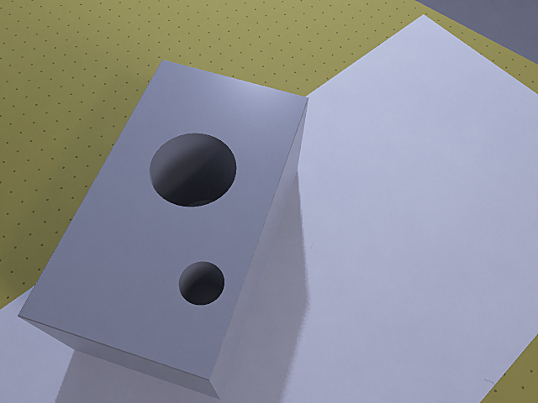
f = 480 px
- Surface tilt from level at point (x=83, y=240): 0 deg
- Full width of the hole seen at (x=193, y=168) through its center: 4.5 cm
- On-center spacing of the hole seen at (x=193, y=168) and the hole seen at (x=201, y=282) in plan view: 6.2 cm
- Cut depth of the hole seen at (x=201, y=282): 3.1 cm
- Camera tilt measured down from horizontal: 62 deg
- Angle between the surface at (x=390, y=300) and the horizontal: 0 deg
